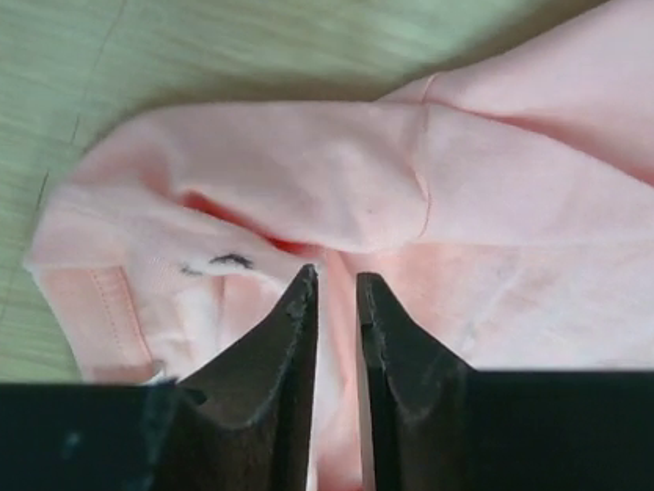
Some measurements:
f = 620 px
The distance separating the pink t-shirt at pixel (606, 138) and the spot at (72, 206) is roughly 7.2 in.
The distance between the lens and the spot at (651, 88) is 7.9 in.
The distance between the lens and the spot at (330, 85) is 7.9 in.
The z-distance from the camera to the pink t-shirt at pixel (606, 138) is 8.3 in.
The estimated depth of the spot at (599, 396) from the camera is 1.3 in.
